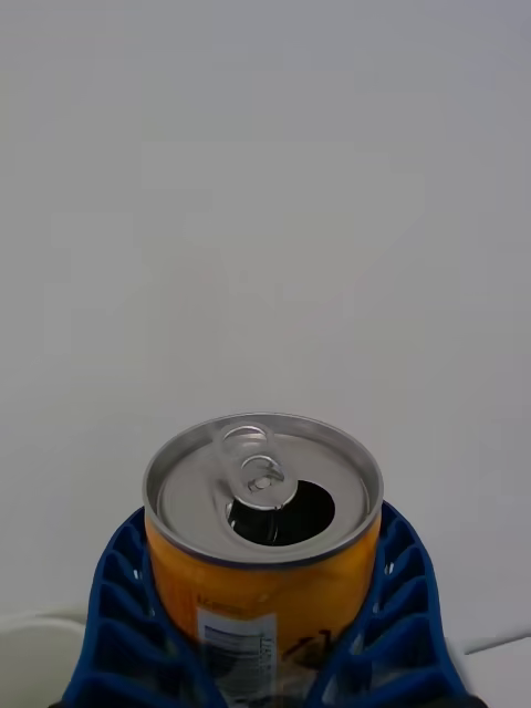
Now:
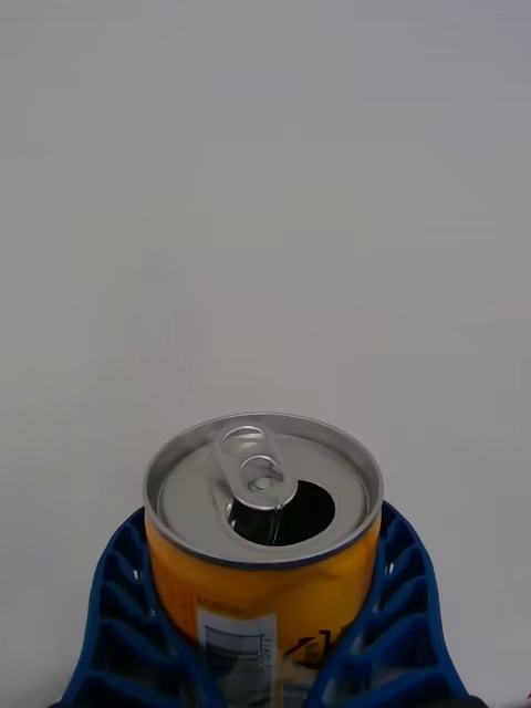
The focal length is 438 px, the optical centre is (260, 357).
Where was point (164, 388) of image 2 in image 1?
[267, 395]
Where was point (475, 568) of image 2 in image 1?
[491, 515]
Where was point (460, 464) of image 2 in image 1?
[473, 436]
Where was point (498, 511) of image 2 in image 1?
[506, 471]
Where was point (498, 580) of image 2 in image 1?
[511, 525]
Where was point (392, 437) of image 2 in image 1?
[420, 419]
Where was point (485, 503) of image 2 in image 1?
[494, 465]
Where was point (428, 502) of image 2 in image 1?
[450, 465]
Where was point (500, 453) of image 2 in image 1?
[503, 427]
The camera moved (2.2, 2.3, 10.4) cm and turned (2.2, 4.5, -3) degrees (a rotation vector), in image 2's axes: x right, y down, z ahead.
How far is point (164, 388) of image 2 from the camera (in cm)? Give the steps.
Match in image 1: (267, 395)
Lens distortion: small
With the camera's turn undone = (267, 395) rotated by (-2.2, -4.5, 3) degrees = (230, 412)
Shift in x = 230 - 164 = 66 px
Pixels from centre = 230 - 260 = -30 px
Depth = (focal length * move right - pixels from centre * move ahead) / shift = (438 * 2.2 - (-30) * 10.4) / 66 = (963.6 - (-312)) / 66 = 1275.6 / 66 = 19.3 cm
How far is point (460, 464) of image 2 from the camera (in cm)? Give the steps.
Match in image 1: (473, 436)
Lens distortion: small
With the camera's turn undone = (473, 436) rotated by (-2.2, -4.5, 3) degrees = (429, 460)
Shift in x = 429 - 460 = -31 px
Pixels from centre = 429 - 260 = 169 px
Depth = (focal length * move right - pixels from centre * move ahead) / shift = (438 * 2.2 - 169 * 10.4) / (-31) = (963.6 - 1757.6) / (-31) = -794 / (-31) = 25.6 cm
